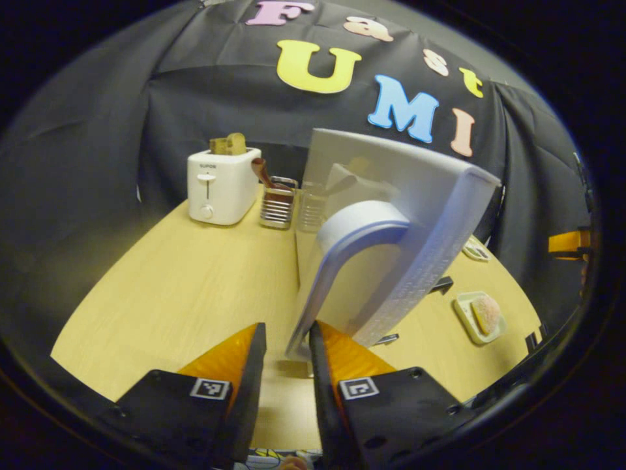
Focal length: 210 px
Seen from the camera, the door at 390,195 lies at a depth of 109 mm.
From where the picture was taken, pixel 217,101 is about 575 mm away.
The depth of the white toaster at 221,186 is 394 mm.
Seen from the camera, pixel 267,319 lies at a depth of 270 mm.
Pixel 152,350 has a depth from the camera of 163 mm.
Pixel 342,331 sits 135 mm from the camera.
